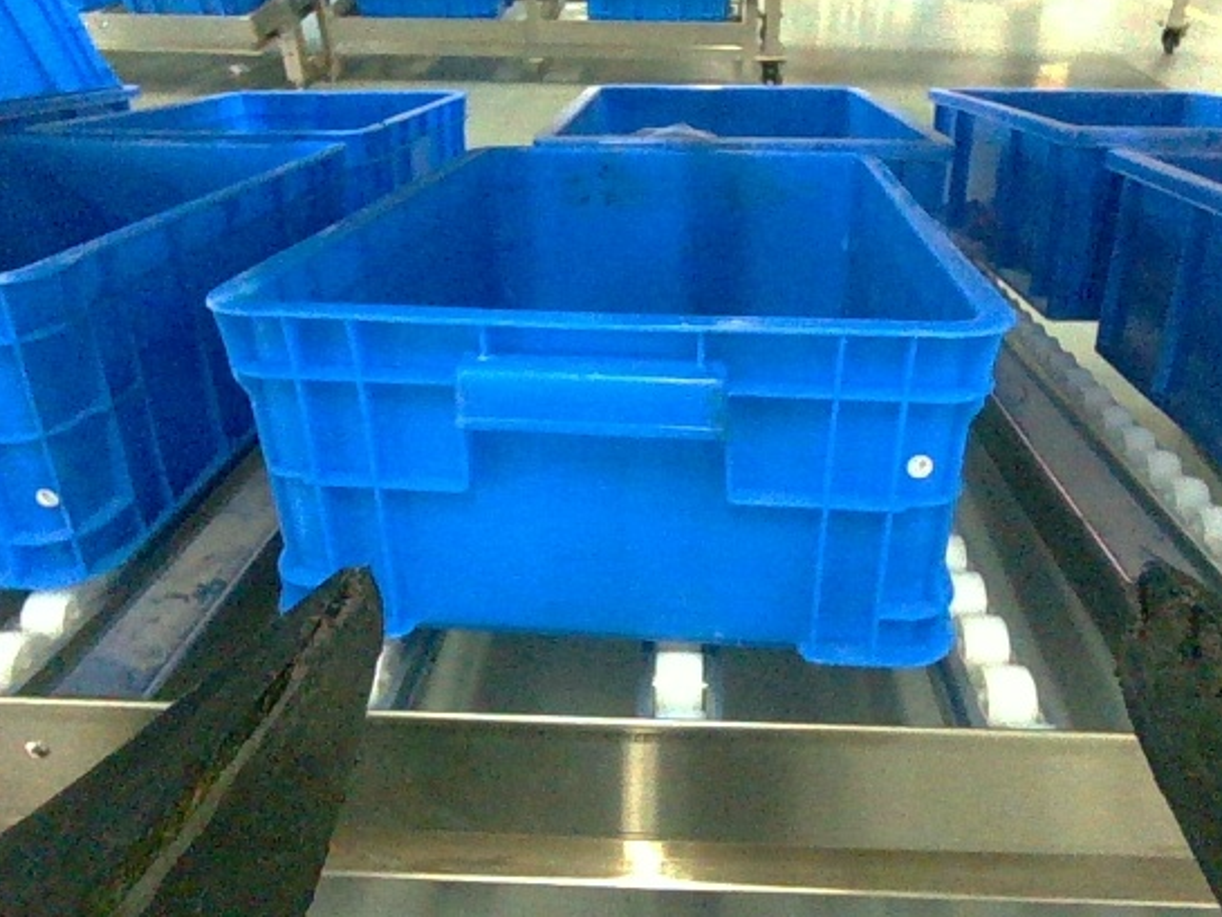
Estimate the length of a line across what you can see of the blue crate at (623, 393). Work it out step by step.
Physical span ≈ 29.3 cm
Edge pixels: (233, 368), (972, 417)
Span in pixels = sqrt((972 - 233)^2 + (417 - 368)^2) = 741 px
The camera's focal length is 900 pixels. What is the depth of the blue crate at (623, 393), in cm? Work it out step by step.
Depth = focal length * physical span / span in pixels = 900 * 29.3 / 741 = 35.6 cm
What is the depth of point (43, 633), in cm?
43.0
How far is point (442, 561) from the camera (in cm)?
39.2
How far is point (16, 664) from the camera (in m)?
0.407
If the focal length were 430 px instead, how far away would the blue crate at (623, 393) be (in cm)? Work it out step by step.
Depth = focal length * physical span / span in pixels = 430 * 29.3 / 741 = 17.0 cm
